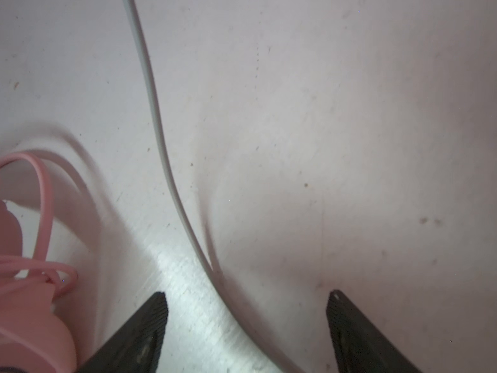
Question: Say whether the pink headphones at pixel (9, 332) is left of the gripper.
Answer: yes

